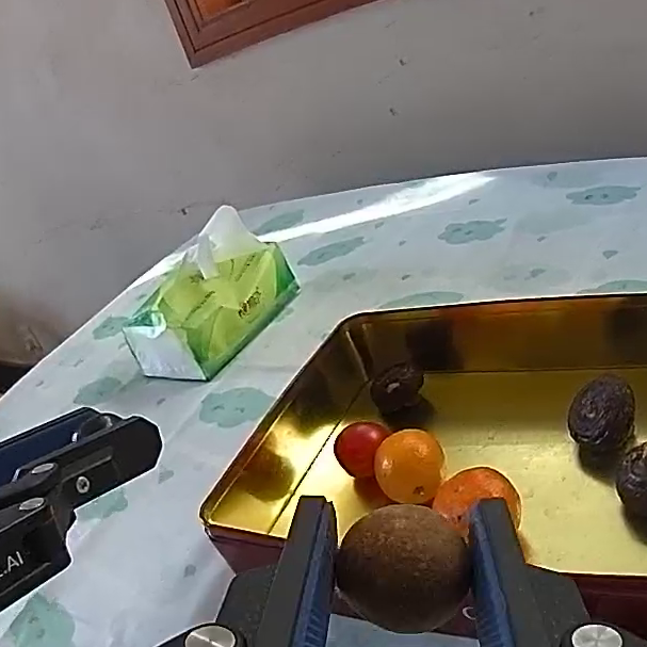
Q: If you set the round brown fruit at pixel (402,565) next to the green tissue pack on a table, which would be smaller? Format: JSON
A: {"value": "round brown fruit"}
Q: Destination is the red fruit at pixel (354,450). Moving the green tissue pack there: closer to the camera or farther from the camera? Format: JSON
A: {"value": "closer"}
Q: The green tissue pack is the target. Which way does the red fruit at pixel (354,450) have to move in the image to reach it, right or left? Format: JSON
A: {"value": "left"}
